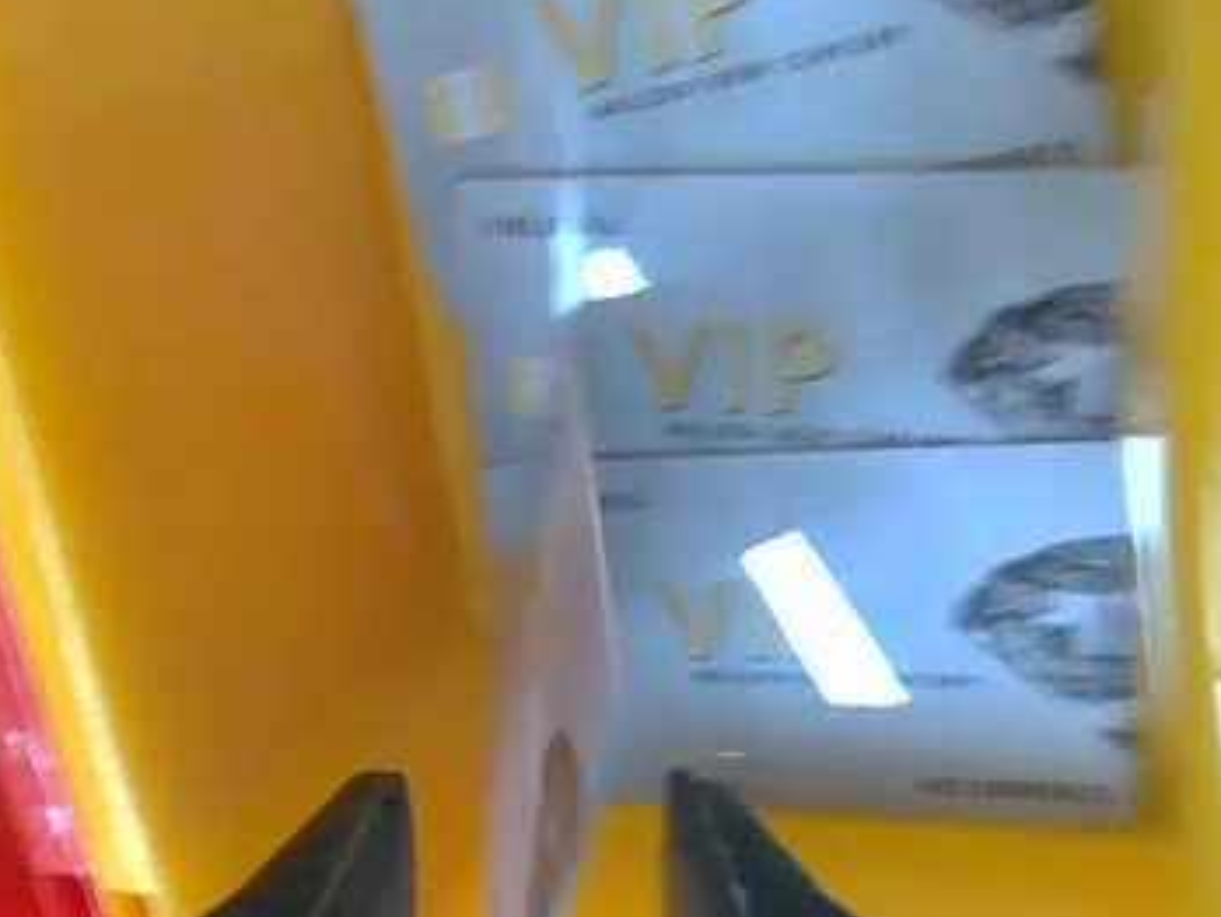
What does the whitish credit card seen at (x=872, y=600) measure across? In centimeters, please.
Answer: 6.8
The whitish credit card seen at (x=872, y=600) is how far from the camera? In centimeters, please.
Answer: 19.6
